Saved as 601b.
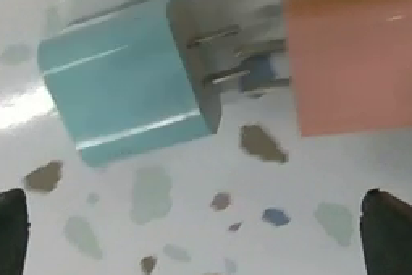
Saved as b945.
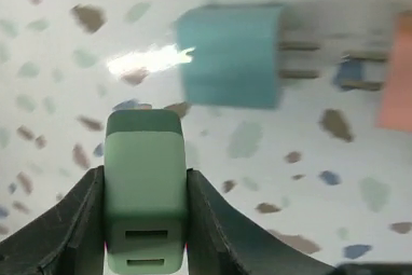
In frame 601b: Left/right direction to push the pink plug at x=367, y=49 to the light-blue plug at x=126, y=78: left.
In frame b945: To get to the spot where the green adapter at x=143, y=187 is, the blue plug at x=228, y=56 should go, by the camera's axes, 1.4in to the left, 1.8in down and 2.0in back.
